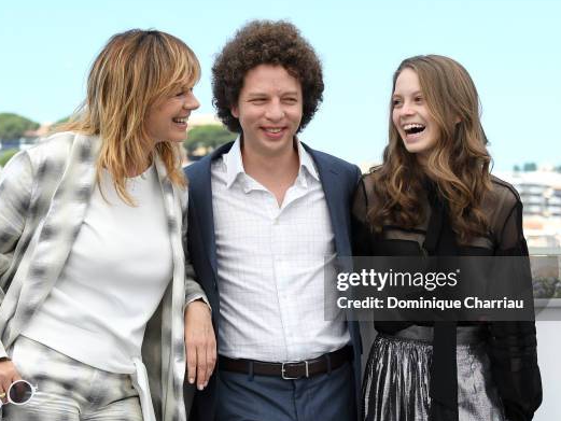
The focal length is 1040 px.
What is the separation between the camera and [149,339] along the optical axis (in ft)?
9.93

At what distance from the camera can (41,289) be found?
2.75 m

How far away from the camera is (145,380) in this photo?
284cm

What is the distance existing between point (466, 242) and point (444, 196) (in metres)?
0.16

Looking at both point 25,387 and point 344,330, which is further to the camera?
point 344,330

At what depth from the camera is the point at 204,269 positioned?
3.20 m

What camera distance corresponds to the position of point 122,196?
2.86 metres

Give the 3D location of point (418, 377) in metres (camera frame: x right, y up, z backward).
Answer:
(0.41, -0.50, -3.10)

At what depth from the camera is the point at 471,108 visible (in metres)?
3.21

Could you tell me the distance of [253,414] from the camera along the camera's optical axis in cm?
313

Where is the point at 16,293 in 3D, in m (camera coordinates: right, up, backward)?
(-0.70, -0.22, -2.76)

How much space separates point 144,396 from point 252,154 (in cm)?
92

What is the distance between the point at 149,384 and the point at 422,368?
809 mm

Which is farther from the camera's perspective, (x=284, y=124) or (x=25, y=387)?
(x=284, y=124)

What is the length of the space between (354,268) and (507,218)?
0.52 metres

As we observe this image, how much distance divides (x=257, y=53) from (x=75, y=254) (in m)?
0.97

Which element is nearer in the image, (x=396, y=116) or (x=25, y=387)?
(x=25, y=387)

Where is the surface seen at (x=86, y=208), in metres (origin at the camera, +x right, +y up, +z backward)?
(-0.53, 0.01, -2.83)

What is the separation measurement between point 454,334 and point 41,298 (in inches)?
47.4

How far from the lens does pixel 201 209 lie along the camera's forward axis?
3258 mm

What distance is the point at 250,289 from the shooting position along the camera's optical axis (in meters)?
3.19
